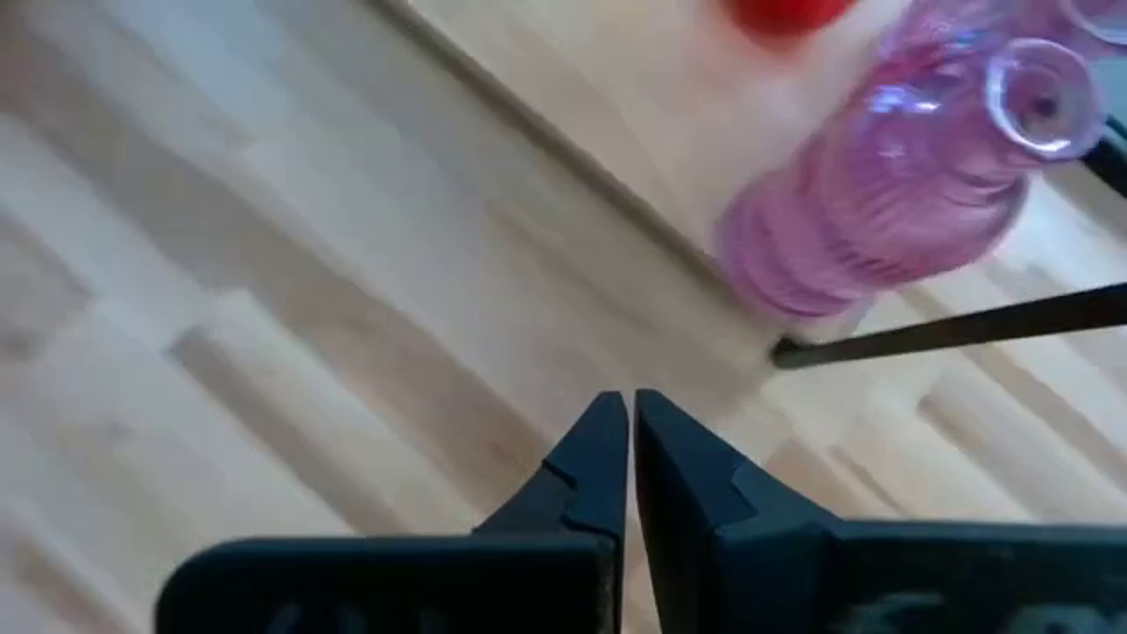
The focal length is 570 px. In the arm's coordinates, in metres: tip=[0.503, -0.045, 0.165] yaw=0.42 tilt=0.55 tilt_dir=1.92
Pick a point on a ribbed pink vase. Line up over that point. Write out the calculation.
Ribbed pink vase: pixel (890, 205)
Spot straight below the gripper: (582, 421)
Gap right in the image ~ 0.082 m
Gap up in the image ~ 0.060 m
Image right, in the arm's axes = (cos(yaw), sin(yaw)) = (cos(0.42), sin(0.42)) = (0.913, 0.408)
Image up, in the arm's axes = (-sin(yaw), cos(yaw)) = (-0.408, 0.913)
Move = gap right * image right + gap up * image up = 0.082 * (0.913, 0.408) + 0.060 * (-0.408, 0.913) = (0.050, 0.088) m
New position = tip + move = (0.503, -0.045) + (0.050, 0.088) = (0.553, 0.043) m
Length of the move = sqrt(0.050**2 + 0.088**2) = 0.101 m
Lined up to begin with (within 0.02 m)? 0.101 >= 0.02, so no
